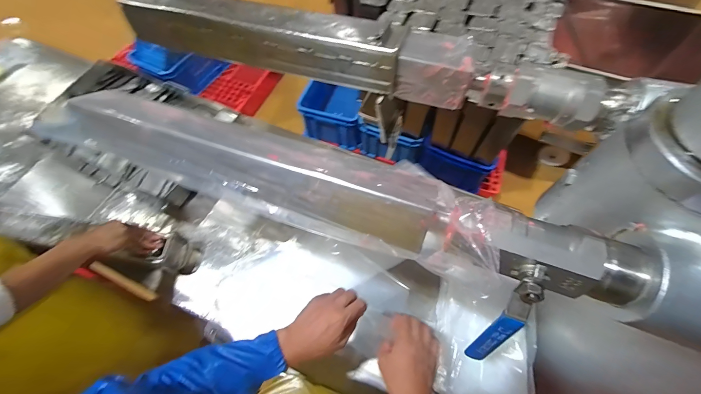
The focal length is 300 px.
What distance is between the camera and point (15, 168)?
1.155 metres

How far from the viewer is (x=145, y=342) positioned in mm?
1039

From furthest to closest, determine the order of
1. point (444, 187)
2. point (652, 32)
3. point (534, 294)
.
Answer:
1. point (652, 32)
2. point (444, 187)
3. point (534, 294)

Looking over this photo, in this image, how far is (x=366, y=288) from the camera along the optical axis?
850 millimetres

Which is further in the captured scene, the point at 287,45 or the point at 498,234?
the point at 287,45

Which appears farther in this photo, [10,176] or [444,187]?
[10,176]

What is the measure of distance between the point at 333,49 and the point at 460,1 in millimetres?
1281

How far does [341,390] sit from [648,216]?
0.726 metres

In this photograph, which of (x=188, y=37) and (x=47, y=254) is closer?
(x=47, y=254)

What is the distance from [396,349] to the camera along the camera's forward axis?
512 mm

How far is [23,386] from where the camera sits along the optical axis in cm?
68.5

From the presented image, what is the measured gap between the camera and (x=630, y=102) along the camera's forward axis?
0.438 metres

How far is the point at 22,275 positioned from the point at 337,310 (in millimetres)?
590

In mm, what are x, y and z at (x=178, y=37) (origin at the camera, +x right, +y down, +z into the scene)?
(-405, -376, 698)

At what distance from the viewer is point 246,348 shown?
18.79 inches

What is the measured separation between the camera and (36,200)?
43.34 inches

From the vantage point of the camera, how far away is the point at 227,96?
2.027 meters

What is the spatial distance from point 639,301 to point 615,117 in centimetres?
28.0

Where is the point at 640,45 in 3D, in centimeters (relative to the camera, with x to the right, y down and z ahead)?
(162.0, -84.9, 165.7)

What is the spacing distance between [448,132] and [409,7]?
634 millimetres

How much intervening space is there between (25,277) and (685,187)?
39.68 inches

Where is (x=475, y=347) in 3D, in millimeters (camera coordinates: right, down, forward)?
(179, 215, 424)

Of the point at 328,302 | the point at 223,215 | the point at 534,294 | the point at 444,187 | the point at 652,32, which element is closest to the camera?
the point at 534,294
